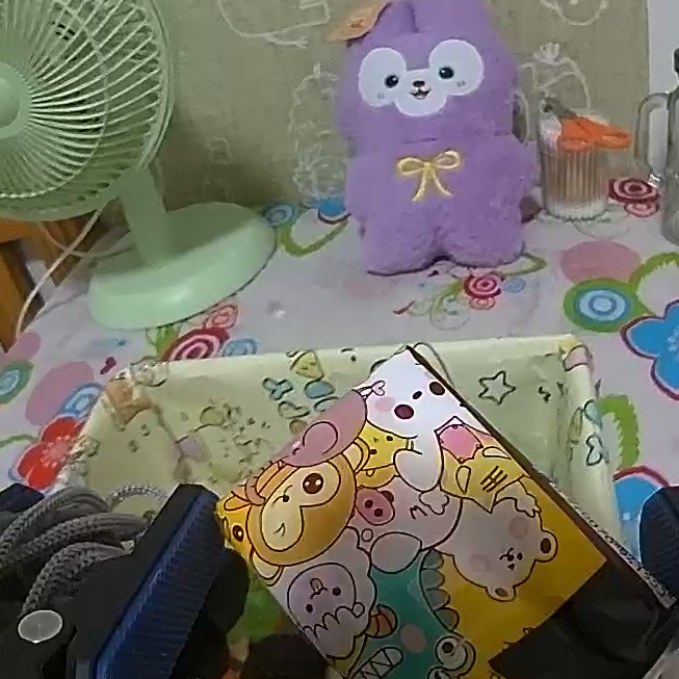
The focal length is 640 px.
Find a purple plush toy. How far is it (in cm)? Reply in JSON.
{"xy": [439, 178], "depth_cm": 43.4}
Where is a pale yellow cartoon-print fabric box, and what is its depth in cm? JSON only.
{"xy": [208, 422], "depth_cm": 26.7}
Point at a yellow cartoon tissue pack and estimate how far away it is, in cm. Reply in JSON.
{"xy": [474, 615], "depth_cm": 9.0}
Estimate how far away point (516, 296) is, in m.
0.430
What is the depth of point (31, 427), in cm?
38.9
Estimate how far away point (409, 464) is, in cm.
10.7
